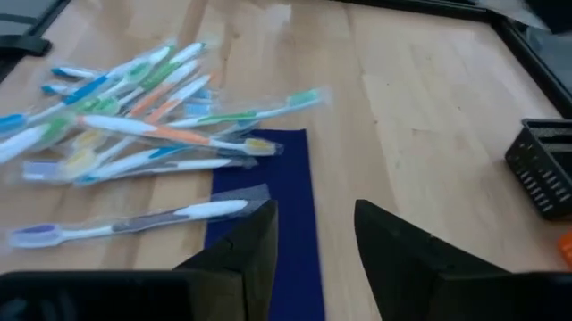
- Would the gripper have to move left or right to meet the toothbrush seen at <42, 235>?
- Looks like left.
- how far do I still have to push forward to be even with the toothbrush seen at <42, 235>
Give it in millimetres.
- 84 millimetres along the approach axis.
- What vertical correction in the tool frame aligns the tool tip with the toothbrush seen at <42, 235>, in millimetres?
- Looks like 71 millimetres down.
